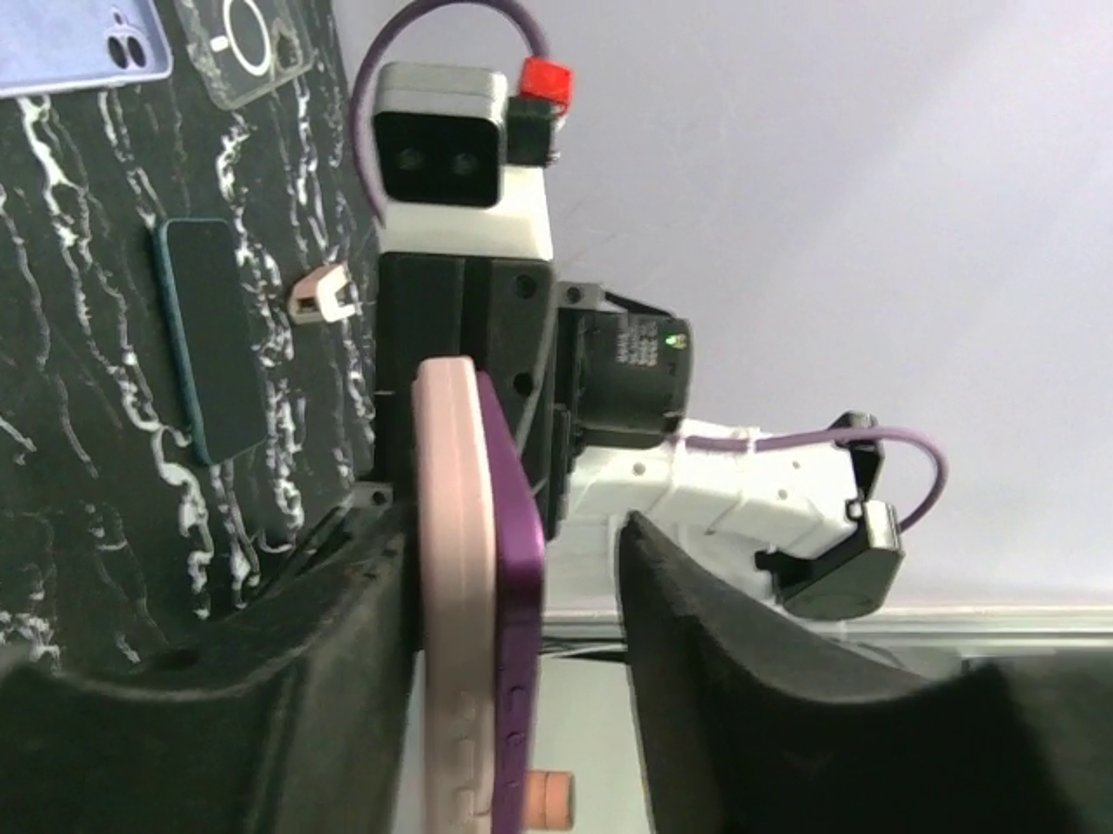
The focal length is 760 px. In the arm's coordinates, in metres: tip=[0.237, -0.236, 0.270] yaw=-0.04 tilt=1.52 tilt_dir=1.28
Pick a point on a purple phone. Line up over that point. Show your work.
Purple phone: pixel (515, 513)
Spot straight below the gripper: left of the image
Error right in the image ≈ -0.026 m (measured in the arm's xy plane; from this camera angle, the point appears right of the landing spot)
Error up in the image ≈ -0.009 m
Image right, in the arm's axes = (cos(yaw), sin(yaw)) = (cos(-0.04), sin(-0.04)) = (0.999, -0.040)
Image up, in the arm's axes = (-sin(yaw), cos(yaw)) = (0.040, 0.999)
Move = error right × image right + error up × image up = -0.026 × (0.999, -0.040) + (-0.009) × (0.040, 0.999) = (-0.026, -0.008) m
Goal = tip + move = (0.237, -0.236) + (-0.026, -0.008) = (0.211, -0.244) m
Distance to move = √((-0.026)² + (-0.008)²) = 0.027 m
Lined up before moving (within 0.02 m)? 0.027 ≥ 0.02, so no
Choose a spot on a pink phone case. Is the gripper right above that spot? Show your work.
Pink phone case: pixel (454, 482)
Spot straight below the gripper: left of the image
Error right in the image ≈ -0.030 m (measured in the arm's xy plane; from this camera angle, the point appears right of the landing spot)
Error up in the image ≈ -0.004 m
Image right, in the arm's axes = (cos(yaw), sin(yaw)) = (cos(-0.04), sin(-0.04)) = (0.999, -0.040)
Image up, in the arm's axes = (-sin(yaw), cos(yaw)) = (0.040, 0.999)
Move = error right × image right + error up × image up = -0.030 × (0.999, -0.040) + (-0.004) × (0.040, 0.999) = (-0.030, -0.003) m
Goal = tip + move = (0.237, -0.236) + (-0.030, -0.003) = (0.207, -0.239) m
Distance to move = √((-0.030)² + (-0.003)²) = 0.030 m
Lined up (within 0.02 m)? 0.030 ≥ 0.02, so no
